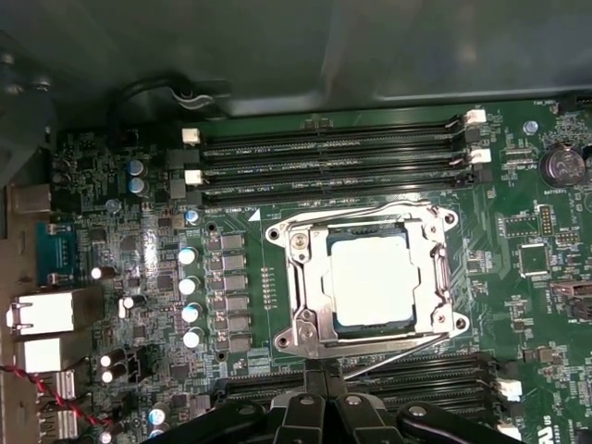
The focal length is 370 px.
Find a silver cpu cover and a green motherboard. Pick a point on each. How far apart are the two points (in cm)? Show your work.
Silver cpu cover: pixel (368, 272), depth: about 18.4 cm
Green motherboard: pixel (519, 240), depth: about 19.7 cm
Difference across the image: about 8.6 cm
Depth difference = 19.7 - 18.4 = 1.3 cm
Distance = sqrt(difference across the image^2 + depth difference^2) = sqrt(8.6^2 + 1.3^2) = 8.7 cm
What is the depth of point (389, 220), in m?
0.190
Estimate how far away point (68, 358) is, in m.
0.163
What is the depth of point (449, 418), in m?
0.100
